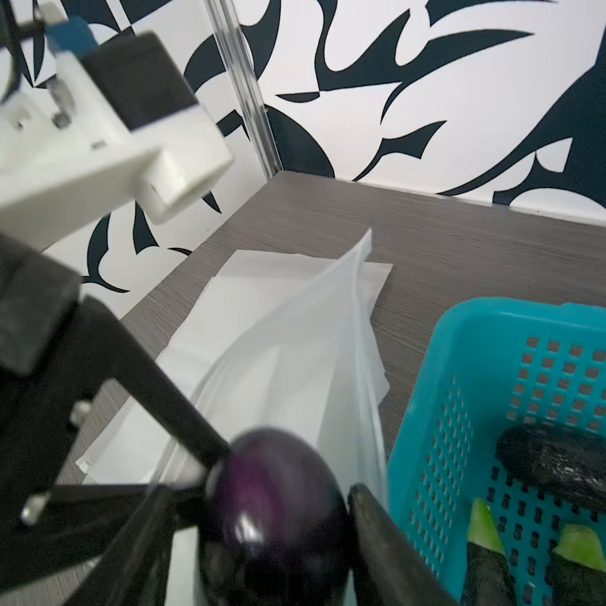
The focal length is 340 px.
### Tell me how much farther the gripper must advance to line up with the blue basket located at column 535, row 320. [mm] Number only.
121

### how far sideways is the blue basket located at column 535, row 320 from the tool tip
[mm] Number only. Use signs: + is right.
163

